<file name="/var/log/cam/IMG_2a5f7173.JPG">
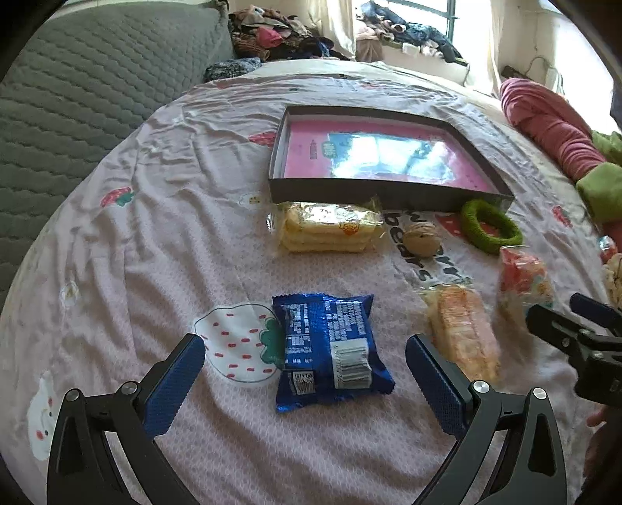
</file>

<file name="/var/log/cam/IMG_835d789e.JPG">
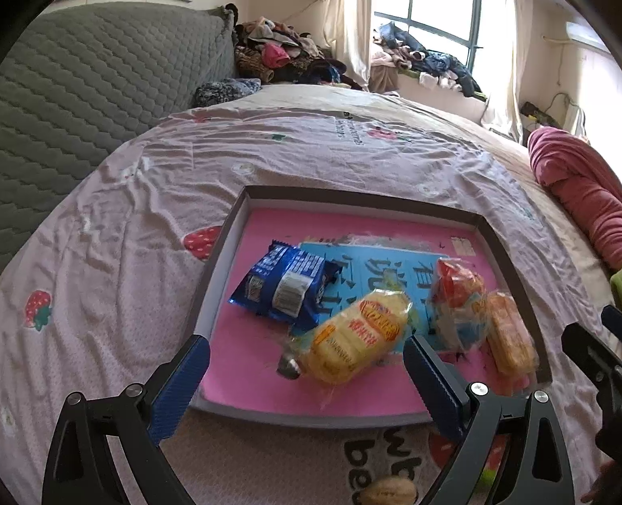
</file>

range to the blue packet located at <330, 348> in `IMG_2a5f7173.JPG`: 13.3 centimetres
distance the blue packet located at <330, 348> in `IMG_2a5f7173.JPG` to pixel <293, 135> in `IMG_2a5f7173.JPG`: 31.7 centimetres
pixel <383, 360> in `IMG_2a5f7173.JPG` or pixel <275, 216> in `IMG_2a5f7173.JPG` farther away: Pixel <275, 216> in `IMG_2a5f7173.JPG`
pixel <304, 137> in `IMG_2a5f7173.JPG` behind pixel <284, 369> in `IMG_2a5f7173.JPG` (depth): 19.7 centimetres
